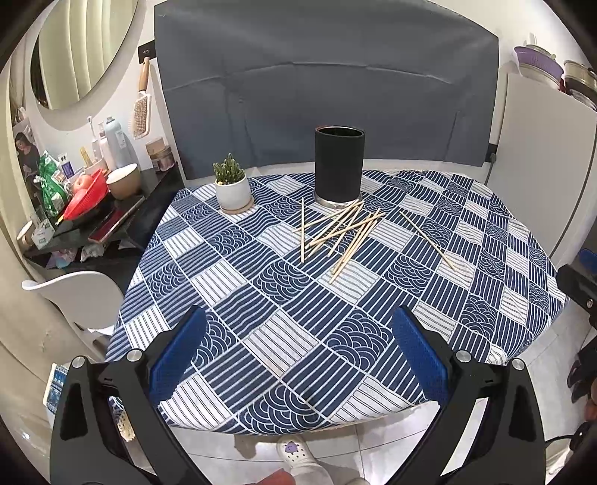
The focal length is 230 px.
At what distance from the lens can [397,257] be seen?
0.368 metres

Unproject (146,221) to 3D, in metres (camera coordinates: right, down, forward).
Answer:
(-0.347, -0.049, 0.445)

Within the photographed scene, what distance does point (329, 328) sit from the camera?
0.281 meters

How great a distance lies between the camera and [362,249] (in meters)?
0.386

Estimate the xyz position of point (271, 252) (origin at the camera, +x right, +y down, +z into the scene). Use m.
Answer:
(-0.042, 0.017, 0.386)

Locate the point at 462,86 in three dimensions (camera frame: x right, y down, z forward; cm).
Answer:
(55.6, -52.1, 47.4)

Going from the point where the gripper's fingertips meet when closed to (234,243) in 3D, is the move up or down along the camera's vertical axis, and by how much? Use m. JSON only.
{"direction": "up", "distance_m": 0.032}

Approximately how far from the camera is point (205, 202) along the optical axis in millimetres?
534

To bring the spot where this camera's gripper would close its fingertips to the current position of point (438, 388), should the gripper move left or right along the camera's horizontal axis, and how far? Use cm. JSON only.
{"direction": "right", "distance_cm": 4.9}

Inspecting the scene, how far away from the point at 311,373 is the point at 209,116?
0.643 meters

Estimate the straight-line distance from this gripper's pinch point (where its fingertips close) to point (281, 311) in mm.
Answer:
181

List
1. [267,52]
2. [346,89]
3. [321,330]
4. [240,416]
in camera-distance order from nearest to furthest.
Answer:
[240,416]
[321,330]
[267,52]
[346,89]

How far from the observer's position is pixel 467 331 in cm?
24.9

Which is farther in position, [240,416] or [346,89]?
[346,89]

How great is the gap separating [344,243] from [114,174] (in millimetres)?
595

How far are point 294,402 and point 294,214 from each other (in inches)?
13.89

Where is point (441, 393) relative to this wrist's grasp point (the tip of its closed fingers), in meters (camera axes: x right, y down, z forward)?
(0.049, 0.016, -0.078)

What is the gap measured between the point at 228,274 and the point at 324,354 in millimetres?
195

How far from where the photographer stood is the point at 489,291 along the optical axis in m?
0.292

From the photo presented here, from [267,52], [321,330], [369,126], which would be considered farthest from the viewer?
[369,126]

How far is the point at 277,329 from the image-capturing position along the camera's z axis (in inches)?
11.02

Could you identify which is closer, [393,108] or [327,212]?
[327,212]

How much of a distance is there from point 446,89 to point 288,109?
0.522m

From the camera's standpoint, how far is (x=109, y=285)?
40.1 cm

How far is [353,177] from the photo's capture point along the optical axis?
44.6 cm

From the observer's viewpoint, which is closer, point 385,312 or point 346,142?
point 385,312

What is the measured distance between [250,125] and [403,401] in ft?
2.241
